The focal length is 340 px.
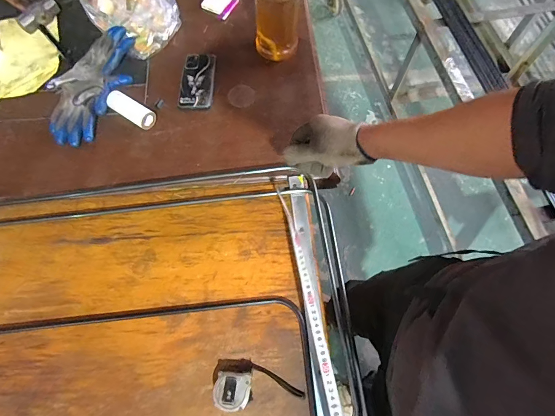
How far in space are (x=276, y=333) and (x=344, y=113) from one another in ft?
4.61

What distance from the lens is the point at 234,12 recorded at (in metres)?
0.87

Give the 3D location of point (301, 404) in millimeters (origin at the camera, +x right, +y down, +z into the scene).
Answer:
(38, 316, 539)

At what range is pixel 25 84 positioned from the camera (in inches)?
30.40

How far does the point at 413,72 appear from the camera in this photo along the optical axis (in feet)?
5.78

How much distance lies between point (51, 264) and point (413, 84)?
1824 millimetres

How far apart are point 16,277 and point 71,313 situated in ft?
0.43

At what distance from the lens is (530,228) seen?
85.3 cm

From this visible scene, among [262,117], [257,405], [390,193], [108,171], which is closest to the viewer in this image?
[257,405]

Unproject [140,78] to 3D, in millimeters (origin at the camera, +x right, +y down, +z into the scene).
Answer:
(-317, -300, 780)

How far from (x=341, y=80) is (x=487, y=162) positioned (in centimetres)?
149.0

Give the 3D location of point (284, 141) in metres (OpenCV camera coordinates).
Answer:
(0.015, -0.142, 0.717)

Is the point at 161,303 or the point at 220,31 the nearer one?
the point at 161,303

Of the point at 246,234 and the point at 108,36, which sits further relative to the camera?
the point at 108,36

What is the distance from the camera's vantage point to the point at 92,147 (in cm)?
71.2

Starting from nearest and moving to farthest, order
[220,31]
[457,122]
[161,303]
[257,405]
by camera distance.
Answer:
1. [457,122]
2. [257,405]
3. [161,303]
4. [220,31]

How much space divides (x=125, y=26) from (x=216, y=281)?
639mm

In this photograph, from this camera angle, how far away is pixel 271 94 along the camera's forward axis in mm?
784

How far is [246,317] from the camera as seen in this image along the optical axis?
23.06 inches

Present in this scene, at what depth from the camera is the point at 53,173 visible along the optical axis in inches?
26.99

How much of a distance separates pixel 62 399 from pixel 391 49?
198.0 cm

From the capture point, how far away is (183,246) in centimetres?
63.6

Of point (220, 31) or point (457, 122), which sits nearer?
point (457, 122)
